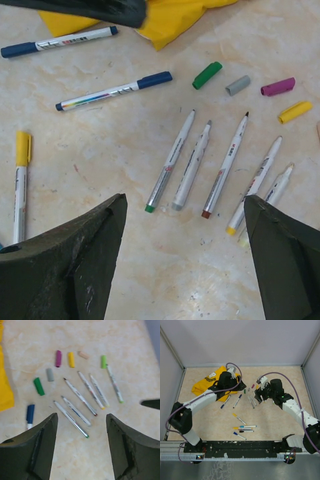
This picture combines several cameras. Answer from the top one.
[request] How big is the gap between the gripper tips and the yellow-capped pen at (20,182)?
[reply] 23.6 cm, roughly.
